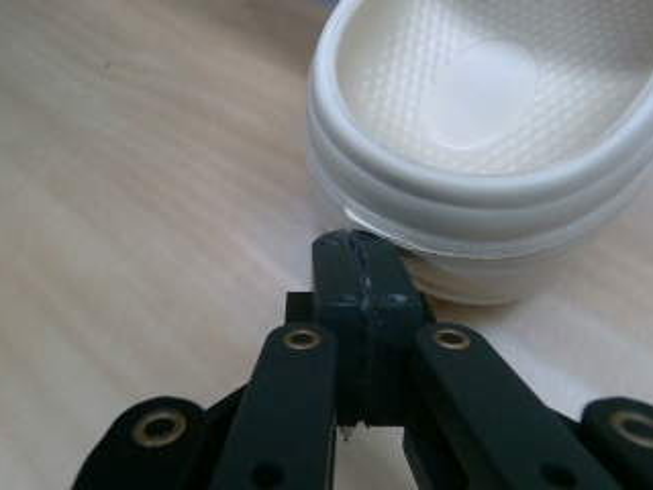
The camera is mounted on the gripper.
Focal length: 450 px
sensor-to-pixel column 572, row 186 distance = 83 millimeters.
sensor-to-pixel column 258, row 201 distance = 162 millimeters.
sensor-to-pixel column 68, row 433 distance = 135 millimeters.
sensor-to-pixel column 498, row 358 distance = 68 millimeters.
sensor-to-pixel column 635, row 41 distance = 95 millimeters.
sensor-to-pixel column 296, row 278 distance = 148 millimeters.
pixel column 500, row 370 range from camera = 65 millimeters.
range pixel column 572, row 186 to pixel column 498, row 358 = 37 millimeters.
